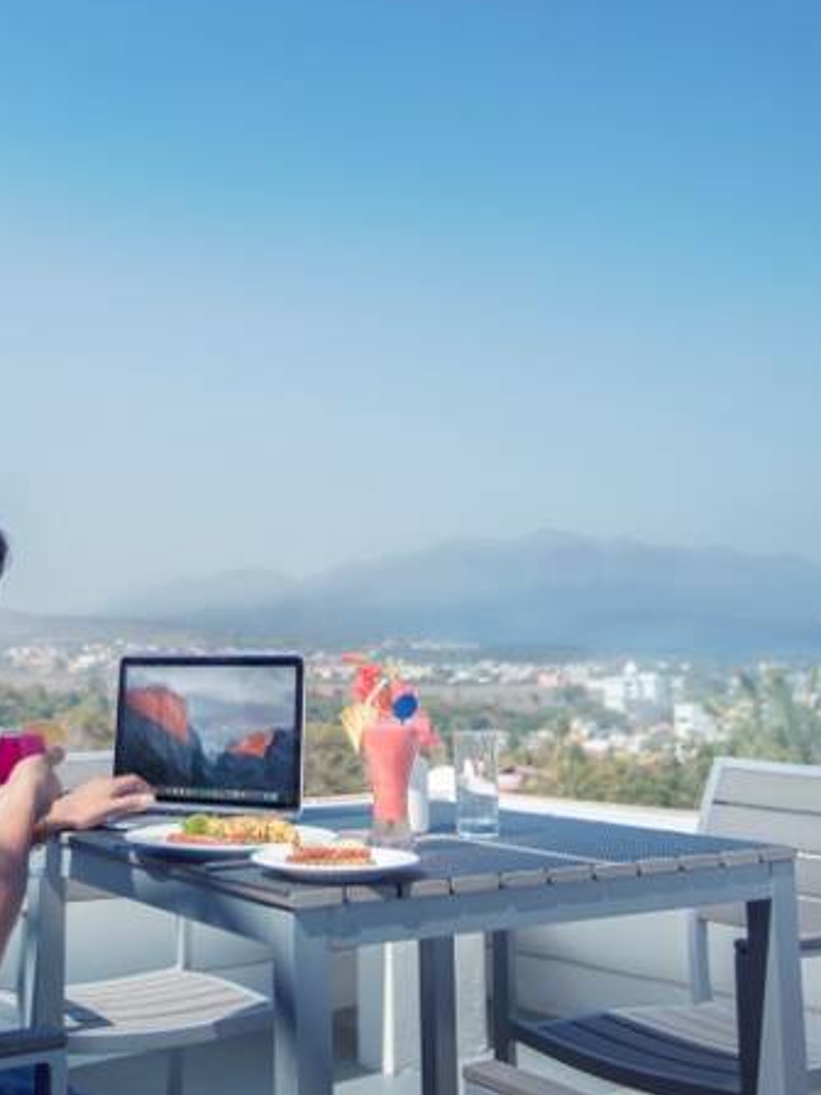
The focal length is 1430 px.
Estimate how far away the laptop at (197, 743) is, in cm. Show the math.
Opposite edges: (114, 733), (303, 733)
Physical size: about 32.1 cm
Size in the image = 303 - 114 = 189 px
Distance from the camera = focal length * physical size / size in the image = 1430 * 32.1 / 189 = 242.9 cm
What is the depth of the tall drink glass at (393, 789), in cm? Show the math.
Opposite edges: (395, 716), (382, 843)
Physical size: about 19.8 cm
Size in the image = sqrt((395 - 382)^2 + (843 - 716)^2) = 128 px
Distance from the camera = focal length * physical size / size in the image = 1430 * 19.8 / 128 = 221.2 cm
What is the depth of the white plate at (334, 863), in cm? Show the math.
Opposite edges: (251, 860), (419, 863)
Physical size: about 21.4 cm
Size in the image = sqrt((419 - 251)^2 + (863 - 860)^2) = 168 px
Distance from the camera = focal length * physical size / size in the image = 1430 * 21.4 / 168 = 182.2 cm
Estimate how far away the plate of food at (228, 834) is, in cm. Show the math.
Opposite edges: (121, 836), (335, 836)
Physical size: about 31.8 cm
Size in the image = 335 - 121 = 214 px
Distance from the camera = focal length * physical size / size in the image = 1430 * 31.8 / 214 = 212.5 cm
